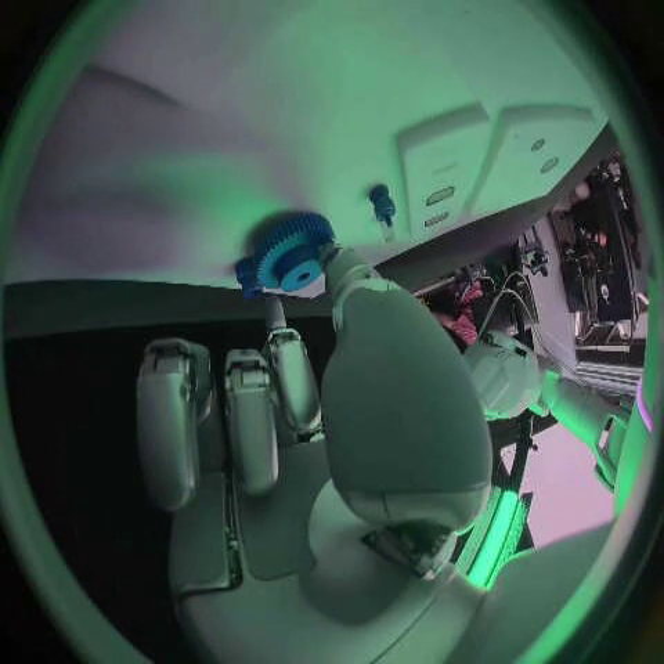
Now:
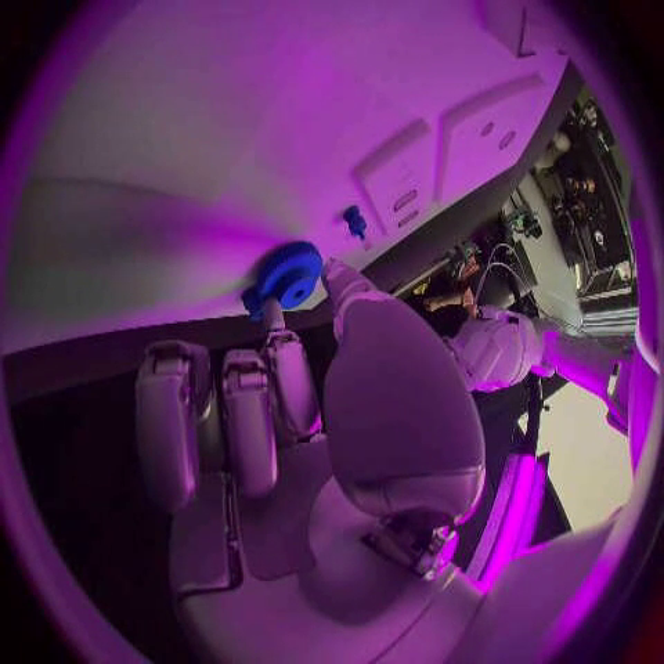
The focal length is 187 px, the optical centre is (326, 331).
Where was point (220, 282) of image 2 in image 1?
[213, 244]
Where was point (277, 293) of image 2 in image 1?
[278, 272]
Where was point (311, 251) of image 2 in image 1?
[326, 229]
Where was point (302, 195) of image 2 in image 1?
[328, 151]
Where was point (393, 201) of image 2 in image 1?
[428, 192]
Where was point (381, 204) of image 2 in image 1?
[415, 191]
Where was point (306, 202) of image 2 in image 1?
[331, 162]
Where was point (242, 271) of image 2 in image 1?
[241, 235]
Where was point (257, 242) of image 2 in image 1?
[264, 201]
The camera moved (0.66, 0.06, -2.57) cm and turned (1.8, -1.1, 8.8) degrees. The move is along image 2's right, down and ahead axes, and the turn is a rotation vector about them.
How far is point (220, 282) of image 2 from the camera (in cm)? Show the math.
Match in image 1: (213, 244)
Lens distortion: too large to triangulate
Estimated depth ≈ 12.7 cm
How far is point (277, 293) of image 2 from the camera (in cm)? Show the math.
Match in image 1: (278, 272)
Lens distortion: too large to triangulate
Estimated depth ≈ 14.8 cm
